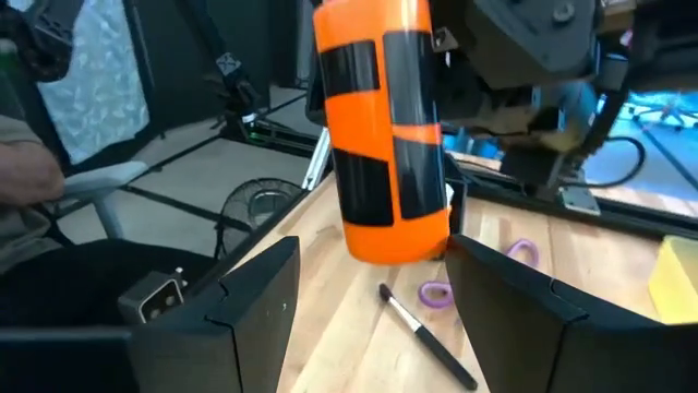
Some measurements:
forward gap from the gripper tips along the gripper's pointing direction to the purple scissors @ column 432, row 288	25.0 centimeters.
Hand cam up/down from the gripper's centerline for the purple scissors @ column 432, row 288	Down.
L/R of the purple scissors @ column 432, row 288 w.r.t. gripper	Right.
